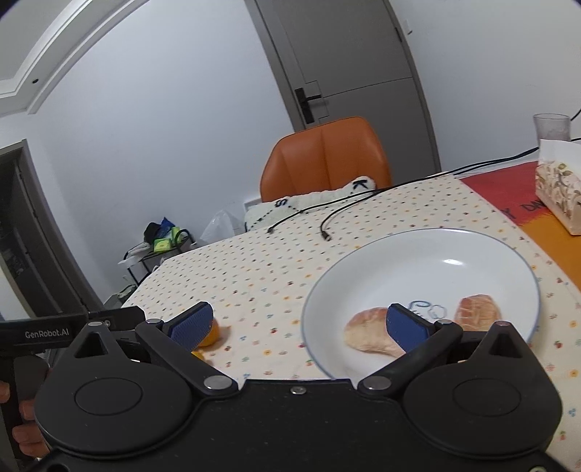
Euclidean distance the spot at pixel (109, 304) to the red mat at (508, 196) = 123 in
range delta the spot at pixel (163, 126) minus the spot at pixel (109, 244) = -18 in
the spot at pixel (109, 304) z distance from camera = 90 in
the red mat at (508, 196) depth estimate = 13 in
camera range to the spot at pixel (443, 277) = 10 in
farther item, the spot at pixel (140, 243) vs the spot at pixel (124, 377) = The spot at pixel (140, 243)
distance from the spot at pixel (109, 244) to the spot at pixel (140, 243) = 24 in
